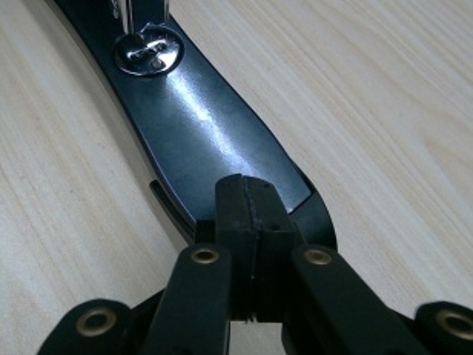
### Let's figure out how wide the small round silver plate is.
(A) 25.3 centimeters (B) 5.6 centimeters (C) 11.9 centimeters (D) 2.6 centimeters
(D) 2.6 centimeters

